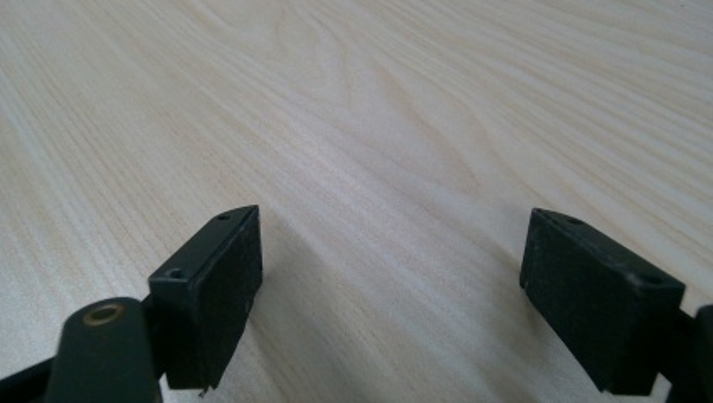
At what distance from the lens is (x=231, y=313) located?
0.071 m

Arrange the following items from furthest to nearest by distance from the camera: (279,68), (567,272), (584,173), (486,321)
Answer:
(279,68) > (584,173) > (486,321) > (567,272)

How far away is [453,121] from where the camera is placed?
0.439 ft

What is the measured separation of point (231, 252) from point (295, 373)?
0.134 feet

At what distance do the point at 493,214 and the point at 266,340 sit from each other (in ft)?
0.252

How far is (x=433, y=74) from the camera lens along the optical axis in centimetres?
14.6

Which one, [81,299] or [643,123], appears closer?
[81,299]

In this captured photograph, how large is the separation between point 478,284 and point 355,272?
0.115 feet

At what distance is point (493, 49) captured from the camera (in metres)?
0.154

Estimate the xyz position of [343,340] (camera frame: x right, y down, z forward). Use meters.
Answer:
(-0.003, 0.037, 0.096)

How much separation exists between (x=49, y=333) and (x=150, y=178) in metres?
0.051

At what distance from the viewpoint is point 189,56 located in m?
0.152

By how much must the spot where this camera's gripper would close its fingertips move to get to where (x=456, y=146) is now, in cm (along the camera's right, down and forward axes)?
(2.6, -2.6, 1.6)

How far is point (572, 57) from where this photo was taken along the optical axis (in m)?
0.151

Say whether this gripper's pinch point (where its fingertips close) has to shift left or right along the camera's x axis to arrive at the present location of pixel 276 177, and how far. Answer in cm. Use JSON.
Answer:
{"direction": "left", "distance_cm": 3.5}

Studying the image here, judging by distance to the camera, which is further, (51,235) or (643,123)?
(643,123)

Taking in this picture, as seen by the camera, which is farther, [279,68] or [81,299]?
[279,68]

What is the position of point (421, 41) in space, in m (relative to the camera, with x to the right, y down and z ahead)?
(0.028, -0.069, 0.156)

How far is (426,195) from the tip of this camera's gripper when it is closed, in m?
0.017

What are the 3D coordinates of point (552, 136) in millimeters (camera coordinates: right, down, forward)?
(70, -23, 130)

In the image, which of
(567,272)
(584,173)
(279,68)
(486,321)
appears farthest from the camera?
(279,68)

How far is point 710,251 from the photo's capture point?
0.355 feet

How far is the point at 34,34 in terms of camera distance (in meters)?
0.161

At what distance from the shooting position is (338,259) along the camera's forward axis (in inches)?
4.23

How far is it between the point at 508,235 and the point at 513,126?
0.147ft

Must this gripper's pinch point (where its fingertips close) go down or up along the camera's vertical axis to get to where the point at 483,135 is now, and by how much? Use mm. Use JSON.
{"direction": "up", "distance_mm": 30}

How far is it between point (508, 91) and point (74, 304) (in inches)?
6.32
